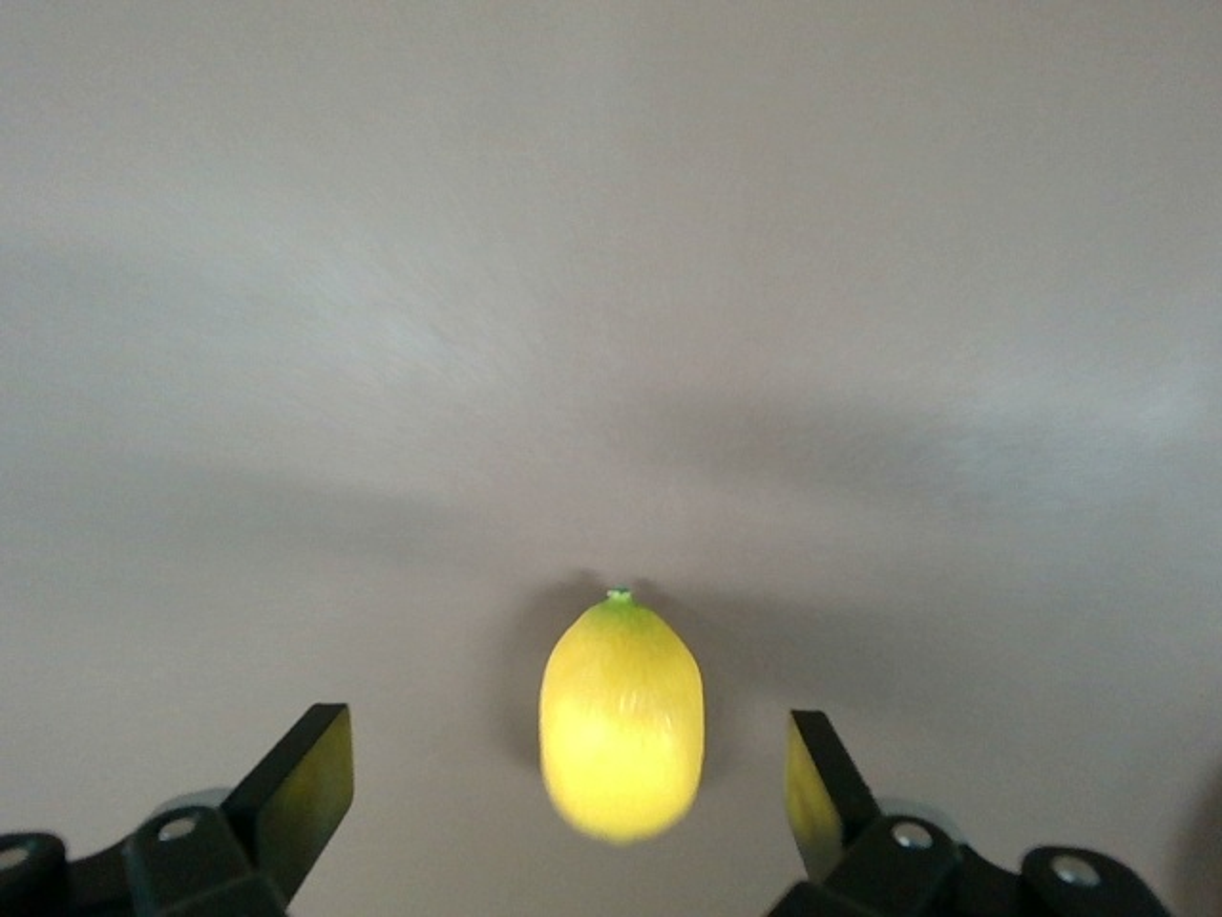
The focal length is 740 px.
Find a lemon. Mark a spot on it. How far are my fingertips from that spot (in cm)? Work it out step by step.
Where the fingertips would meet: at (570, 746), depth ~ 16.4 cm
Lemon: at (619, 723), depth ~ 25.9 cm
Forward = object depth - fingertip depth = 25.9 - 16.4 = 9.5 cm
Right of the fingertips ~ 1.1 cm
Down from the fingertips ~ 2.8 cm
Distance = sqrt(forward**2 + right**2 + down**2) = sqrt(9.5**2 + 1.1**2 + 2.8**2) = 10.0 cm
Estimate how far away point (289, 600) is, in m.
0.315
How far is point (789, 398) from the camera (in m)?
0.303
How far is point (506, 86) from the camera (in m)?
0.291
